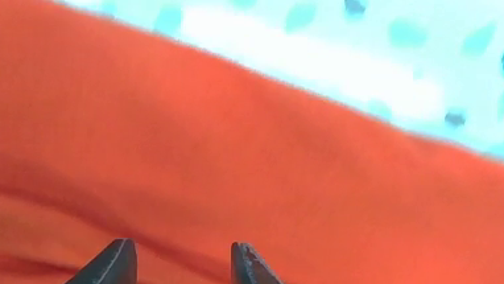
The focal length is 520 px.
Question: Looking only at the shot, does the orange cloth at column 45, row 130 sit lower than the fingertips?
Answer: No.

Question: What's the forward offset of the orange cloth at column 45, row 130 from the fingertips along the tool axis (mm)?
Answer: Approx. 58mm.

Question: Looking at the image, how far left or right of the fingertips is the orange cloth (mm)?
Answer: Roughly 53mm to the left for the orange cloth.

